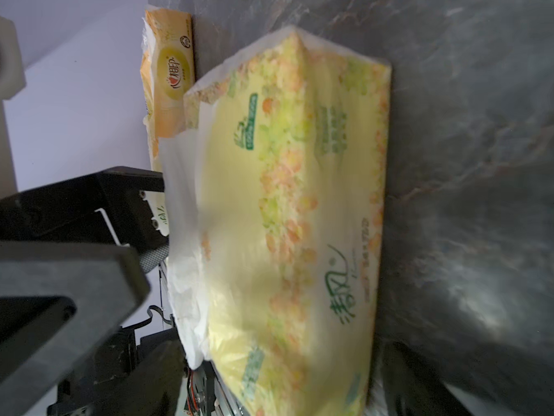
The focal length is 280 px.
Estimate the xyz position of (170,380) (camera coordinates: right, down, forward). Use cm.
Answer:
(-3.6, 5.4, 9.4)

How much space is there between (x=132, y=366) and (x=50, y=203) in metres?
0.355

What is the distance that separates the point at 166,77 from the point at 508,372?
11.42 inches

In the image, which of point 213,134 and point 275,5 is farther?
point 275,5

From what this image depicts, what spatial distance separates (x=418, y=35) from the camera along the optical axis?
0.079 meters

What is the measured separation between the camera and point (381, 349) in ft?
0.330

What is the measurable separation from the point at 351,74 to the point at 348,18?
0.111ft

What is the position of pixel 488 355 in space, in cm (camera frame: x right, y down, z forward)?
(5.4, 3.5, 7.1)

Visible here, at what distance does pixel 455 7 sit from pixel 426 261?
0.211 feet

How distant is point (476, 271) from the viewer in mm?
72

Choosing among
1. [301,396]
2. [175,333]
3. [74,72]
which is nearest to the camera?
[301,396]

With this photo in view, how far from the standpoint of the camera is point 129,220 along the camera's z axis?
0.171 metres

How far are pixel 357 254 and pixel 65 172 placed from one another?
0.636 meters

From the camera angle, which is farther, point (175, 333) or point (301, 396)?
point (175, 333)

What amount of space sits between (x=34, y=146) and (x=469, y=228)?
677 mm

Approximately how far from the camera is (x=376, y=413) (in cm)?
10.5

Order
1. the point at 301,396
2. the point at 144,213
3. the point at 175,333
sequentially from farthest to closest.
the point at 175,333
the point at 144,213
the point at 301,396

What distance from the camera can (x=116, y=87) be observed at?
558 millimetres

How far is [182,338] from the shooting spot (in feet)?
0.511

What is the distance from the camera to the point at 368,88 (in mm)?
84

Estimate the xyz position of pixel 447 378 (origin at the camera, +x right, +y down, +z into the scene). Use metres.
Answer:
(0.050, 0.046, 0.081)

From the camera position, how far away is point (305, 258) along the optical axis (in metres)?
0.078

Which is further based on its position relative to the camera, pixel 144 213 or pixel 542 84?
pixel 144 213
